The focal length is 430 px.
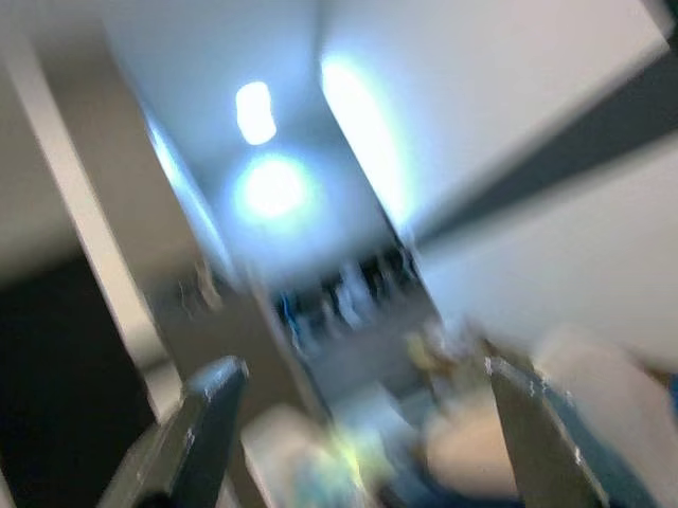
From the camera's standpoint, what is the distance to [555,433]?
0.08 metres

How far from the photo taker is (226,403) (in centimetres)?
9.4

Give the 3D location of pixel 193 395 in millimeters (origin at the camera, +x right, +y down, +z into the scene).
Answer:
(-29, 28, 83)

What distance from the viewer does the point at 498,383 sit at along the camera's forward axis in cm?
10.5

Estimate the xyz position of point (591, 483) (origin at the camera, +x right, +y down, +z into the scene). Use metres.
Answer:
(0.039, 0.037, 0.067)

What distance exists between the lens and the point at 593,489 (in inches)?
2.66

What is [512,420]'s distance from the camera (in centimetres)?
9.5

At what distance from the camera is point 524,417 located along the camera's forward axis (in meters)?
0.09

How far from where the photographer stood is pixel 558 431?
0.08 meters

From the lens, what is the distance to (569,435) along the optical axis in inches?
2.94

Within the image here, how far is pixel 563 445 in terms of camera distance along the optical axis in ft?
0.24

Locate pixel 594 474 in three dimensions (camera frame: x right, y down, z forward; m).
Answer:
(0.040, 0.035, 0.068)
